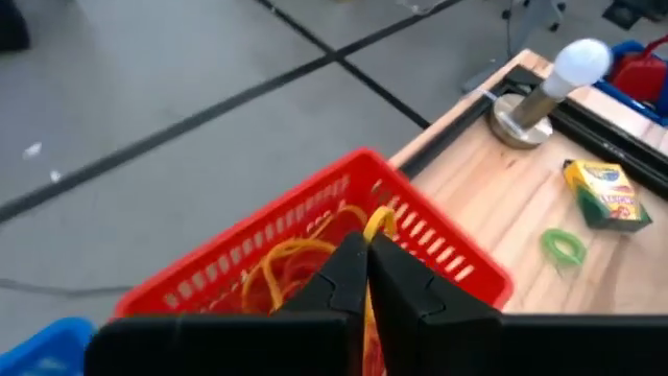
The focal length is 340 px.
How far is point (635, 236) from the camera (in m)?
0.45
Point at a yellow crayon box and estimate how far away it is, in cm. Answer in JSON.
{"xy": [611, 207], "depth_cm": 43.6}
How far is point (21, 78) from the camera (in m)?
1.64
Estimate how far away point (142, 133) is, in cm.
153.9
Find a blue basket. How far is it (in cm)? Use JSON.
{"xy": [631, 46], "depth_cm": 169.7}
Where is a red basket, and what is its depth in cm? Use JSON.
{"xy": [358, 182], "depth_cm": 21.9}
